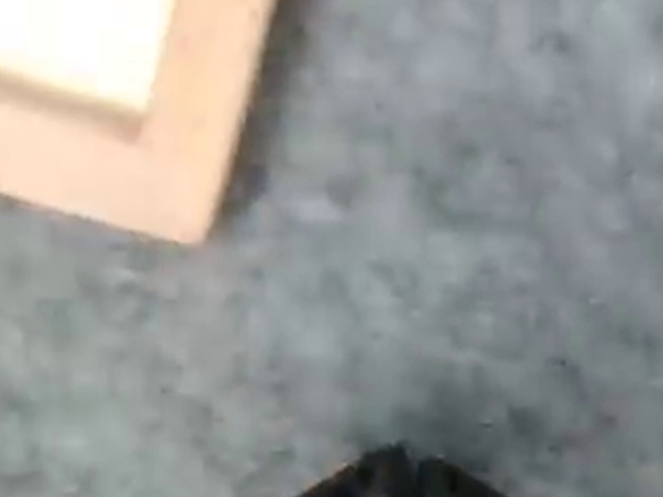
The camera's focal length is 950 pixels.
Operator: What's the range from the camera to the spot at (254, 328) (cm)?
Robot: Maybe 11.7 centimetres.
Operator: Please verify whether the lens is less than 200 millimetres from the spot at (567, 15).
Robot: yep
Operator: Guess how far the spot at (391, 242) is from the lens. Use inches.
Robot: Around 4.5 inches.
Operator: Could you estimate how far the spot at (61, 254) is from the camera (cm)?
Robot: The spot at (61, 254) sits about 11.6 centimetres away.
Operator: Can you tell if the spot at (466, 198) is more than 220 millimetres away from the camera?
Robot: nope
